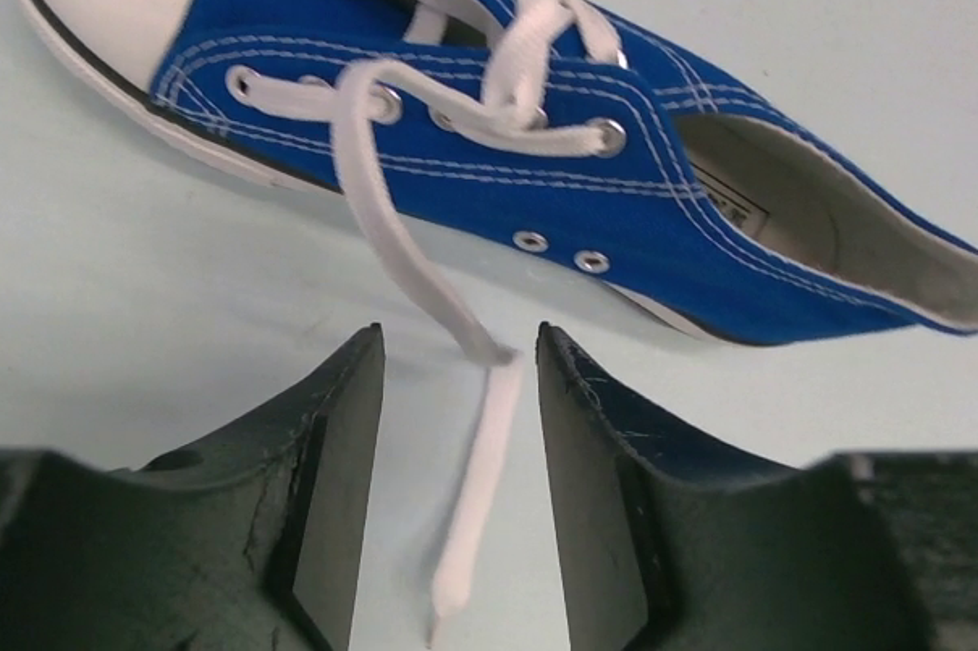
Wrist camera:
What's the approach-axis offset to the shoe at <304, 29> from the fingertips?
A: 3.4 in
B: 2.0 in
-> B: 2.0 in
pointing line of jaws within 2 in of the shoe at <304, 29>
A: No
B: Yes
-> A: No
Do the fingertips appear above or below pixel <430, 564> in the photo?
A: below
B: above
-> B: above
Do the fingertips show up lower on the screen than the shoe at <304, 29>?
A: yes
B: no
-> A: yes
